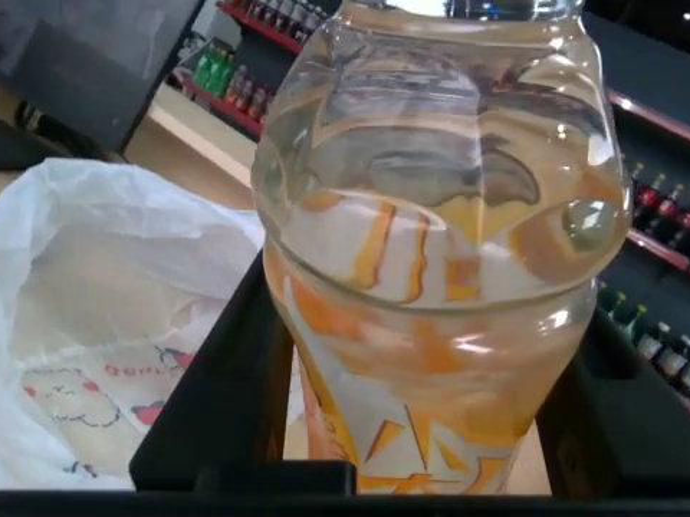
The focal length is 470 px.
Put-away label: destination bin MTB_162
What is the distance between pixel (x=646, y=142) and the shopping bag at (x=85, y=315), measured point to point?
Close to 1913 millimetres.

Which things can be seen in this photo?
A clear container with orange designs, a white bag, black gripper parts, a dark panel, shelves and bottles

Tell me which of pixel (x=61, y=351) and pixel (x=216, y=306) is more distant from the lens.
I'd go with pixel (x=216, y=306).

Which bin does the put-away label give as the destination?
The label gives bin MTB_162 as the destination.

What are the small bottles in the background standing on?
Red-edged shelves

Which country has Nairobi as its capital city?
Nairobi is the capital city of Kenya.

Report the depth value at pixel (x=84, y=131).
The depth is 637 millimetres.

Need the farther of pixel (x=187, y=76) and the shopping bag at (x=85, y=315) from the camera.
The farther one is pixel (x=187, y=76).

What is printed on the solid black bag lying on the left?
The bag on the left is white rather than black, and it has small drawings with red details on it.

